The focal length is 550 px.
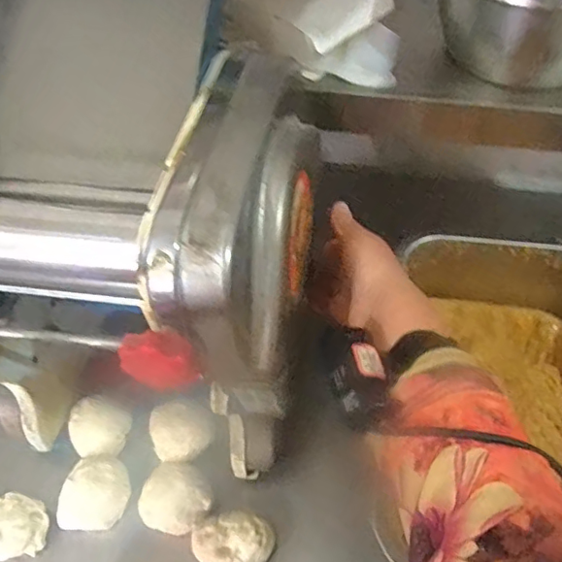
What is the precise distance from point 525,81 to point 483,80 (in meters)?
0.038

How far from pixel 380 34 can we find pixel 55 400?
0.486 meters

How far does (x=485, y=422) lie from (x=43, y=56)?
0.421m

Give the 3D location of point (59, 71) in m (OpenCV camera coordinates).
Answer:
(-0.173, -0.163, 0.463)

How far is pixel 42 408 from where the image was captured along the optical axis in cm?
57.9

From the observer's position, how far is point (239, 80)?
0.400m

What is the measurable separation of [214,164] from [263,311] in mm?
95

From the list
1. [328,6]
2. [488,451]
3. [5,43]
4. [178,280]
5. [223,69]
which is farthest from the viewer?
[328,6]

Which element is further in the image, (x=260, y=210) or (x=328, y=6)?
(x=328, y=6)

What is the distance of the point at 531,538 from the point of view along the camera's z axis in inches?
9.35

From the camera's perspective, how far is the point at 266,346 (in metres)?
0.362

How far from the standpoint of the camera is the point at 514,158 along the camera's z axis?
81.6 cm

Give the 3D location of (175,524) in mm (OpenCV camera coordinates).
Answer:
(-103, 238, 528)

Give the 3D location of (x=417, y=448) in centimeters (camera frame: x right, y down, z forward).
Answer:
(7.8, 9.6, 30.4)

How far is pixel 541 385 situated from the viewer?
0.544 metres

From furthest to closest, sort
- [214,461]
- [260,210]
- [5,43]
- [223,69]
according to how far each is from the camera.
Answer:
[214,461] > [5,43] > [223,69] > [260,210]

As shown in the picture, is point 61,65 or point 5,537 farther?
point 5,537

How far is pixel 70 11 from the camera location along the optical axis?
46.2cm

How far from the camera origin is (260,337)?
1.176 ft

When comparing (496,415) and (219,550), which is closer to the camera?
(496,415)

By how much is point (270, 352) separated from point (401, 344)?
0.090 metres

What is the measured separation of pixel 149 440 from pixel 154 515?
0.082 meters

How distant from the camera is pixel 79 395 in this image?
61.4 centimetres
